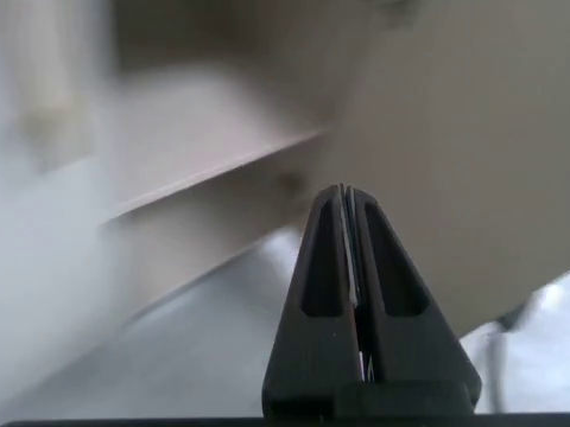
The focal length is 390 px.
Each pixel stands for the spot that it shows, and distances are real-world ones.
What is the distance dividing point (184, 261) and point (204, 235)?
0.068m

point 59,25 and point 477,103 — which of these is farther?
point 477,103

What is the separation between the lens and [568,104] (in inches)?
16.36

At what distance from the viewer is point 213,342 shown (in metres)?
0.781

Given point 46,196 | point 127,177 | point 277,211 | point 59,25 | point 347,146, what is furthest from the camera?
point 277,211

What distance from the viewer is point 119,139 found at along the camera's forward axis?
49.6cm

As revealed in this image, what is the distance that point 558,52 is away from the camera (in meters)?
0.396

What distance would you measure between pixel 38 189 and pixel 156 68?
1.119 ft

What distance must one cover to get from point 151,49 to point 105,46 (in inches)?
2.65

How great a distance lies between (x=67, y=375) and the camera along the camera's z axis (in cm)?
68.0

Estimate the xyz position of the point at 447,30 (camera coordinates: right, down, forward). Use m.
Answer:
(0.195, -0.221, 0.450)

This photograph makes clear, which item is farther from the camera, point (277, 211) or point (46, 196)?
point (277, 211)

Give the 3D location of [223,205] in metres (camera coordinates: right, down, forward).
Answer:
(-0.126, -0.016, 0.819)

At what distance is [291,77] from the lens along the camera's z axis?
65.6cm

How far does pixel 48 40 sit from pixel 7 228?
18.3 centimetres

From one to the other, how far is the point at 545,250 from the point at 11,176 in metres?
0.621

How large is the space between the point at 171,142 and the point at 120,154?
2.60 inches

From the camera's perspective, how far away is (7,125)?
0.265 m

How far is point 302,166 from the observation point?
2.353 ft

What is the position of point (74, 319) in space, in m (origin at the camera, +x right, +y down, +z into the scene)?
(-0.278, 0.141, 0.532)

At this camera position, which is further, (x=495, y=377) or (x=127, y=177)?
(x=495, y=377)

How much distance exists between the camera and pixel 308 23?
0.583 meters

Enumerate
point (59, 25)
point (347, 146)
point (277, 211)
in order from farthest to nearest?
point (277, 211), point (347, 146), point (59, 25)
